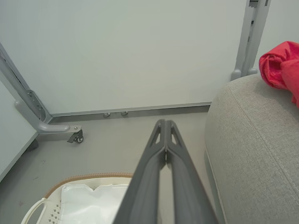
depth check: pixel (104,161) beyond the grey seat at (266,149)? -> yes
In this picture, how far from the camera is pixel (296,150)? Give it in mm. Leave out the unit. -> 196
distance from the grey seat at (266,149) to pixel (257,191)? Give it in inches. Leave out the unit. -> 2.6
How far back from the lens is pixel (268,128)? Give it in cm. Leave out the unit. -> 24.2
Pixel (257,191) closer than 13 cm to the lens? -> no
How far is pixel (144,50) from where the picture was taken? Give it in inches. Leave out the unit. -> 24.2
